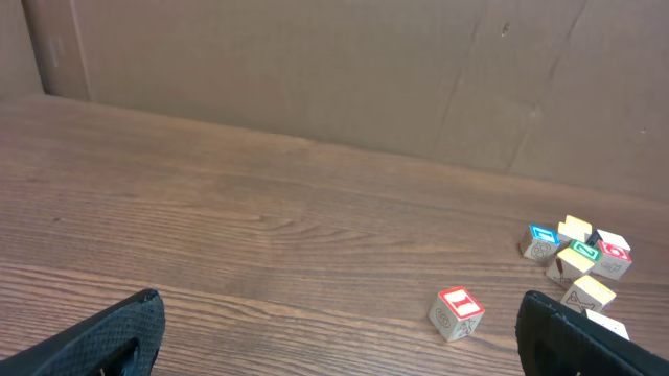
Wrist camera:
Of the surface at (481, 316) and the cardboard wall at (313, 63), nearest the camera position is the surface at (481, 316).
Of the surface at (579, 158) and the surface at (362, 216), nearest the camera position is the surface at (362, 216).
Of the surface at (385, 59) and the surface at (273, 360), nearest the camera position is the surface at (273, 360).
Of the surface at (396, 289) and the surface at (451, 31), nearest the camera position is the surface at (396, 289).
The straight-line distance between the surface at (481, 316) and the cardboard wall at (313, 63) is 0.45 m.
